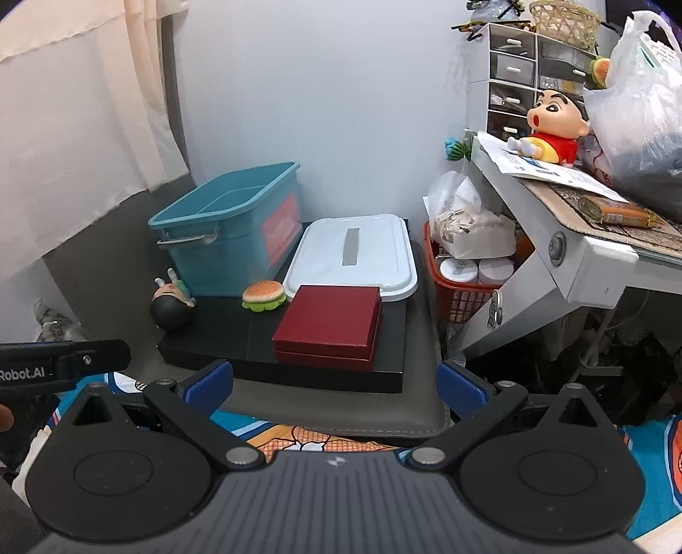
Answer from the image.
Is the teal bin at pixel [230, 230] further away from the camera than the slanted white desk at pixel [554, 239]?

yep

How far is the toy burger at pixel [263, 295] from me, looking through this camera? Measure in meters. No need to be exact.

0.43 m

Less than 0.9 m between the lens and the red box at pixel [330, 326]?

yep

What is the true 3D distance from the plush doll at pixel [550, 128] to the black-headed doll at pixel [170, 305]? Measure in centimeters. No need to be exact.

52 cm

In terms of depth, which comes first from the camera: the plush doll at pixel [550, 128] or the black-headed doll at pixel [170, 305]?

the plush doll

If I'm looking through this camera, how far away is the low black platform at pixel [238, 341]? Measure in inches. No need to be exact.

16 in

